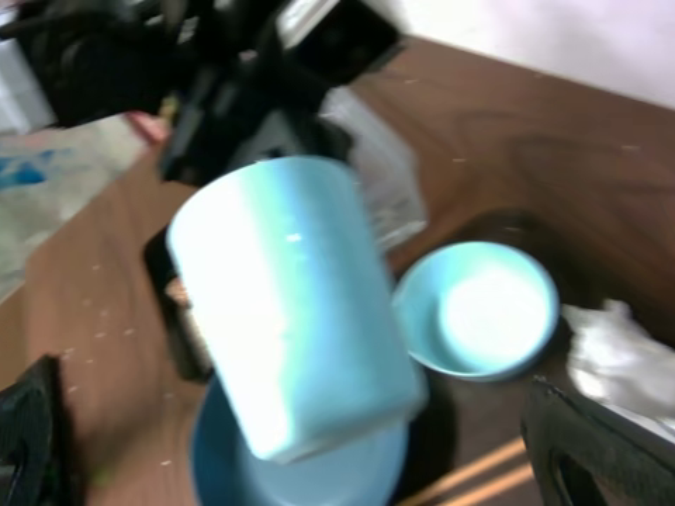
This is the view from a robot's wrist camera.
Q: Depth to the point at (305,193), please. (Unit: inches) Leave out the unit.
A: 5.6
Q: Identify the one closer to the camera: the point at (273,222) or the point at (229,92).
A: point at (273,222)
Q: distance from the point at (61,217) to the point at (561,207)? (Unit: inches) Leave out the unit.
A: 36.7
Q: Find the real distance, not the image one, between the point at (110,470) and the point at (305,193). (Unit: inches) Leave out the unit.
A: 19.7
Q: what is distance of the point at (61,217) to the camera
(Unit: inches) Leave out the unit.
A: 36.3
Q: is the point at (561,207) further away than 8.3in from cam
(Y/N)
A: Y
Q: What's the camera depth reading for the point at (110,470)? (Unit: inches) Leave out the unit.
A: 19.3
